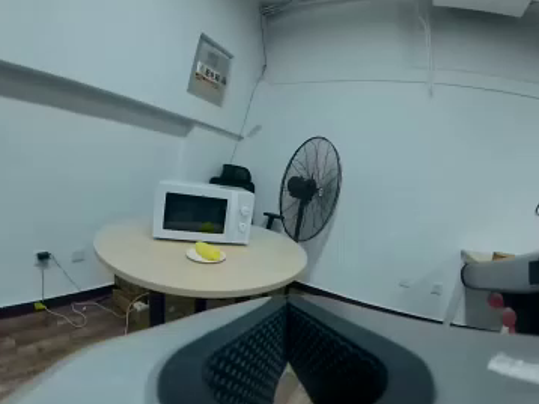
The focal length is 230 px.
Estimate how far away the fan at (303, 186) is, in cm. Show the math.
True span ~ 43.4 cm
Edge pixels: (283, 177), (336, 200)
Span in pixels = sqrt((336 - 283)**2 + (200 - 177)**2) = 58 px
Depth = focal length * true span / span in pixels = 230 * 43.4 / 58 = 172.1 cm
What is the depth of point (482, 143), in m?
1.493
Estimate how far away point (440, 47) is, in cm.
162.4
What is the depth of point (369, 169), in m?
1.921
